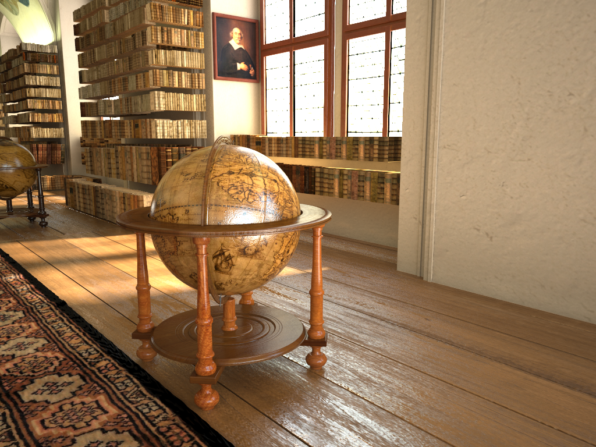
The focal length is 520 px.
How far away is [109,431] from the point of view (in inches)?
98.4

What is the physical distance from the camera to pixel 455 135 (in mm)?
4786

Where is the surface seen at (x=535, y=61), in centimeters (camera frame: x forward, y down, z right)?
(414, -138, 191)

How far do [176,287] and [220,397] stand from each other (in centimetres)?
230

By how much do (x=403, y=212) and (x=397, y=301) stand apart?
4.07ft

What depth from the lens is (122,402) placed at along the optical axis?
278cm

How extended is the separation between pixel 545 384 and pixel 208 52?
696 cm

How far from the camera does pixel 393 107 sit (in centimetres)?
654

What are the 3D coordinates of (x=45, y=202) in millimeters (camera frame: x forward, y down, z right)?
(11412, -685, -5592)

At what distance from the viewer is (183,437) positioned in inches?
96.7

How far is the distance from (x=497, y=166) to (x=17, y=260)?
537 cm

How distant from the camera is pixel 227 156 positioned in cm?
287

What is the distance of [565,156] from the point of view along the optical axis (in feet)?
13.3

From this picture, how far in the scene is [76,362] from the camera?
3271 millimetres

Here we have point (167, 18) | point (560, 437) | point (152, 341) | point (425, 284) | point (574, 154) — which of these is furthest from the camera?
point (167, 18)

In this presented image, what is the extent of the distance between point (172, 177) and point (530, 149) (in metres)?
2.99

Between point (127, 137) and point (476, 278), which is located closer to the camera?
point (476, 278)

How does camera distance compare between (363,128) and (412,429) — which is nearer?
(412,429)

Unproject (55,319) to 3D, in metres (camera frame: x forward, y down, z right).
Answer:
(4.05, 0.67, -1.90)

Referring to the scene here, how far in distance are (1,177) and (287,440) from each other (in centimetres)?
724

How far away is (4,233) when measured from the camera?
308 inches

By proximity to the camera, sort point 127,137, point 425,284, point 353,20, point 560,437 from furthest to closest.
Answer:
point 127,137
point 353,20
point 425,284
point 560,437

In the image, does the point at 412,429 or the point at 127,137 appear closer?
the point at 412,429
